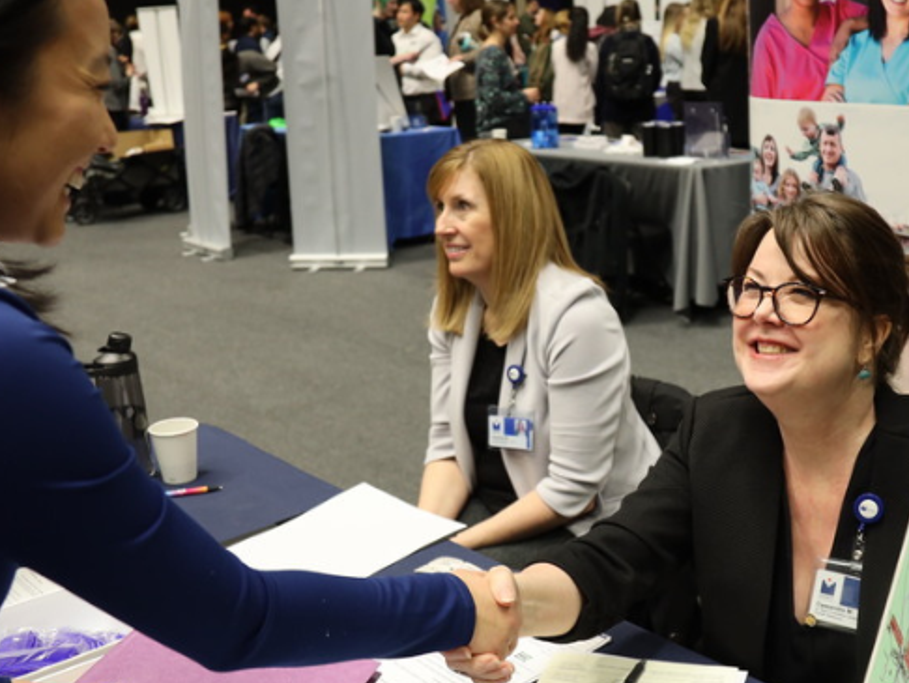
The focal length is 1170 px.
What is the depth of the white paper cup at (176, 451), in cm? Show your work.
Endpoints: (173, 417), (173, 486)
True span ≈ 11.9 cm
Span in pixels = 486 − 417 = 69 px
Distance = focal length × true span / span in pixels = 1170 × 11.9 / 69 = 201.8 cm
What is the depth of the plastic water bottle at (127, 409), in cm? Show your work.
Endpoints: (112, 331), (145, 471)
True span ≈ 25.3 cm
Span in pixels = √((145 − 112)² + (471 − 331)²) = 144 px
Distance = focal length × true span / span in pixels = 1170 × 25.3 / 144 = 205.6 cm
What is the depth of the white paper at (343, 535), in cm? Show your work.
Endpoints: (229, 548), (458, 525)
True span ≈ 35.3 cm
Span in pixels = √((458 − 229)² + (548 − 525)²) = 230 px
Distance = focal length × true span / span in pixels = 1170 × 35.3 / 230 = 179.6 cm
